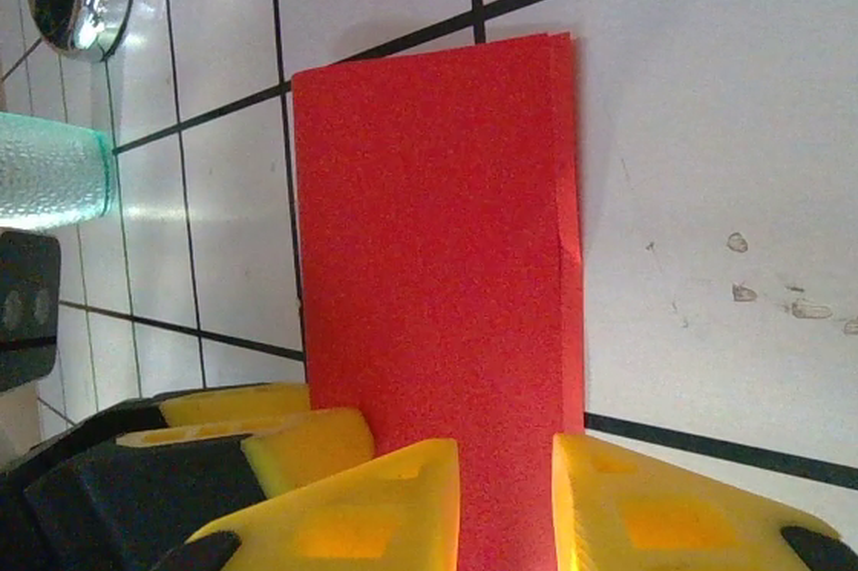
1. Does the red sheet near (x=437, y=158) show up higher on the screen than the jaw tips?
Yes.
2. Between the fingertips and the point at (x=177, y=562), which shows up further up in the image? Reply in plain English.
The fingertips are further up in the image.
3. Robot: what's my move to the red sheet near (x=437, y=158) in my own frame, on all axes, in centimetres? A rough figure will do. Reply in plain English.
Go 2 centimetres to the left, 2 centimetres up and 8 centimetres forward.
